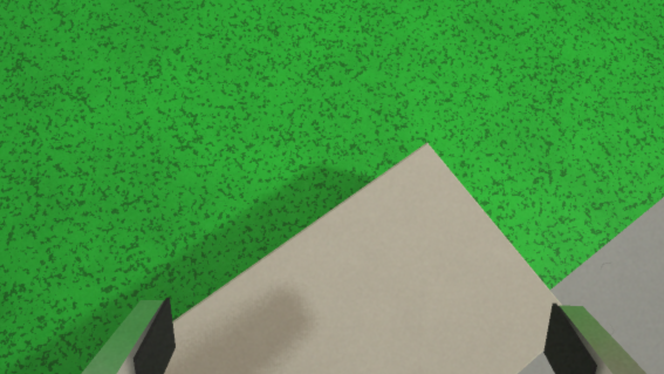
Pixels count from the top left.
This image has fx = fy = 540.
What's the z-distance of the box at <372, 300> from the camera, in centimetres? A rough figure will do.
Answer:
20
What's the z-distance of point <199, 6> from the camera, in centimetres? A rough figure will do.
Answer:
31
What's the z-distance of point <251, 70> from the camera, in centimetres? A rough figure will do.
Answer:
30
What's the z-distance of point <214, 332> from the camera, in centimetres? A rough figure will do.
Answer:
20
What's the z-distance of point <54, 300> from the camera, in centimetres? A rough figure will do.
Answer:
25
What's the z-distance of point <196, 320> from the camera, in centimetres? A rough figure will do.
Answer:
20
